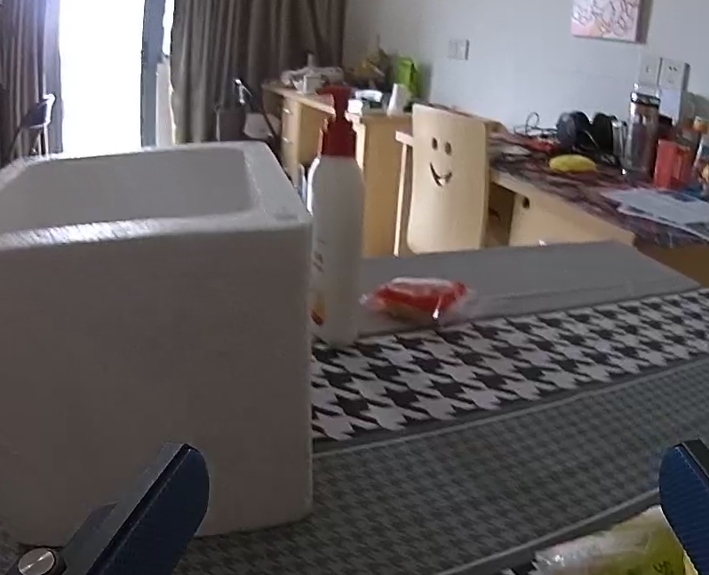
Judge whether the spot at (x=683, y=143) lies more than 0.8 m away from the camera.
yes

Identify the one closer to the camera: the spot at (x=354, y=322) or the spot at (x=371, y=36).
The spot at (x=354, y=322) is closer.

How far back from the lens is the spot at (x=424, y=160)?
Somewhere near 1.37 m.

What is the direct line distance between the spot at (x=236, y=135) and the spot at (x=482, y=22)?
~1.69 m

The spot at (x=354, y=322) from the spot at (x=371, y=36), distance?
approx 3.08 m

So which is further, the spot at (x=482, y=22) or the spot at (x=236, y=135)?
the spot at (x=236, y=135)

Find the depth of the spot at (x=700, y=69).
1.12 m or so.

